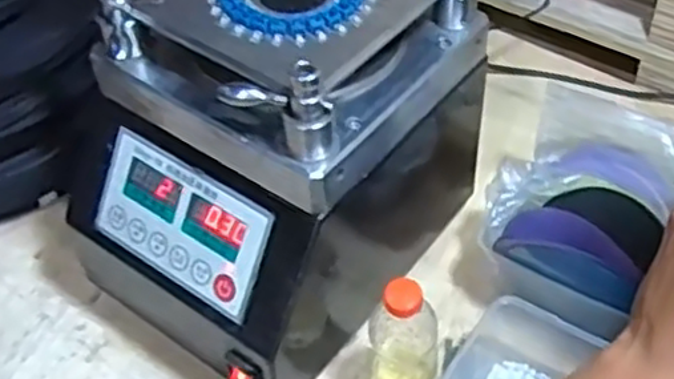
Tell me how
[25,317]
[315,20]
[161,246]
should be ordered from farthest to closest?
[25,317] → [161,246] → [315,20]

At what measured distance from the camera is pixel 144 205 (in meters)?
0.633

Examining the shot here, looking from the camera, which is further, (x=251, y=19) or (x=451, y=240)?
(x=451, y=240)

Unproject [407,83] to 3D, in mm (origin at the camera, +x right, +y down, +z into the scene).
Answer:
(52, -78, 590)

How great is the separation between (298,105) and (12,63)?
1.013 ft

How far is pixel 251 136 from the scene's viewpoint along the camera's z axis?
0.551 metres

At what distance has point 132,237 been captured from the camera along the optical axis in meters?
0.643

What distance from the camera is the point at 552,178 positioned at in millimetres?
694

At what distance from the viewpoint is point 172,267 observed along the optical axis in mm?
630

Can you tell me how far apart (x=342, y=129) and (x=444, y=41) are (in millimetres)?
124

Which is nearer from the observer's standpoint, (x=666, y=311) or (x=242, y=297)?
(x=666, y=311)

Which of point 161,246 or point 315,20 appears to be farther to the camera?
point 161,246

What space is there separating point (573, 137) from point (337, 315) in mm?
261

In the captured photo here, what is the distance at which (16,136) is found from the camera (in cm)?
73.9

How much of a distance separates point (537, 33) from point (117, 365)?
71.0cm

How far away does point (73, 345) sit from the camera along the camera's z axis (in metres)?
0.729

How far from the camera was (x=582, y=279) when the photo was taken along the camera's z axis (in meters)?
0.668

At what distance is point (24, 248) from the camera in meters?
0.796

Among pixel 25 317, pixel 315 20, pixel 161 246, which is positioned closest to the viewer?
pixel 315 20

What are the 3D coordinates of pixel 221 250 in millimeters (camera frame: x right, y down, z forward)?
(-81, 43, 602)

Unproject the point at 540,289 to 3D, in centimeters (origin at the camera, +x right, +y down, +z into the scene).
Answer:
(17.3, 8.4, 68.3)

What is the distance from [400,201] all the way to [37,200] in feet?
1.125

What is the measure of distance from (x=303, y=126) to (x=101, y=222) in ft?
0.730
